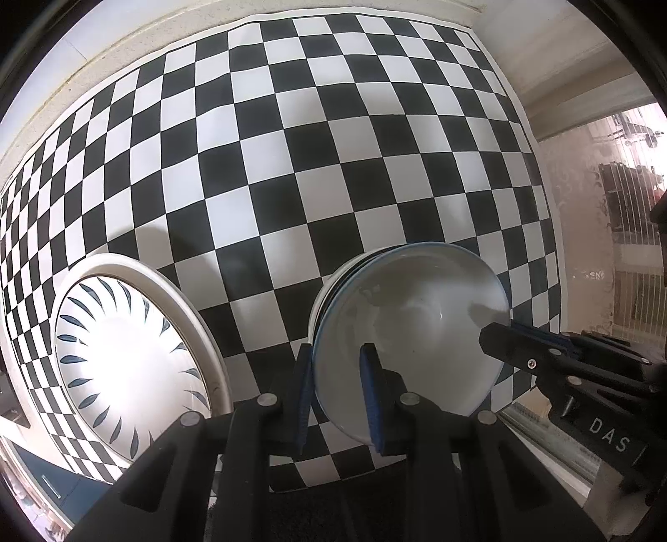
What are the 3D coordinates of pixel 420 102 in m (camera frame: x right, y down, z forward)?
(0.075, -0.163, 0.179)

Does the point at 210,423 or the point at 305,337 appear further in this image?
the point at 305,337

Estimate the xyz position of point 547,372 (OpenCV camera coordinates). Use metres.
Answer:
(0.108, 0.046, 0.093)

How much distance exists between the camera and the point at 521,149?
20.2cm

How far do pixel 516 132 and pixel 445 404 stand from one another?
290 millimetres

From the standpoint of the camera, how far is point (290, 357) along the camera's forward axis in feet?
0.594

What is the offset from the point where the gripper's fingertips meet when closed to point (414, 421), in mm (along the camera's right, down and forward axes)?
(24, 7, -63)

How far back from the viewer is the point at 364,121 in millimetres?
173

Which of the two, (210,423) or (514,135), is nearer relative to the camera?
(210,423)

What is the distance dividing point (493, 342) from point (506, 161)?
19.4 cm

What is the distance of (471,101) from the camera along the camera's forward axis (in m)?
0.187

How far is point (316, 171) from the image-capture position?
17.2 cm

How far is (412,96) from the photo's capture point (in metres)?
0.177

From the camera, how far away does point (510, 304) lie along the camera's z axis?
21.3 centimetres

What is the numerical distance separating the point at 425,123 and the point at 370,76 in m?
0.065

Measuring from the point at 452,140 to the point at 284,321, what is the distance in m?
0.210

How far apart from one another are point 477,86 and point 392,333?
0.912 feet

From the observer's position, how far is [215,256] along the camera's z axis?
166 mm

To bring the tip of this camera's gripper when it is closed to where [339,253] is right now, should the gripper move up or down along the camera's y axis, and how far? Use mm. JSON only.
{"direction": "up", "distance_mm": 56}

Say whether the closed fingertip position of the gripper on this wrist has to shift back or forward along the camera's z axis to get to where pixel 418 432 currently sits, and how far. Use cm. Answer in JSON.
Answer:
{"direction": "back", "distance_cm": 6.9}

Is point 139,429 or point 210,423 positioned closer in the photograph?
point 210,423

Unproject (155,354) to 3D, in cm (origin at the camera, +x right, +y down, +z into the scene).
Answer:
(-13.2, 5.2, 14.7)

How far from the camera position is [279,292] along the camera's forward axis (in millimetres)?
176

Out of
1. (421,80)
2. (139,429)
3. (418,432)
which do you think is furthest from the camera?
(421,80)

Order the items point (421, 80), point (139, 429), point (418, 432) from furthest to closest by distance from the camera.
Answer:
point (421, 80), point (139, 429), point (418, 432)

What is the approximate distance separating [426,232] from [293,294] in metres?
0.112

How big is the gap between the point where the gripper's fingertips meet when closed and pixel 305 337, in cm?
5.5
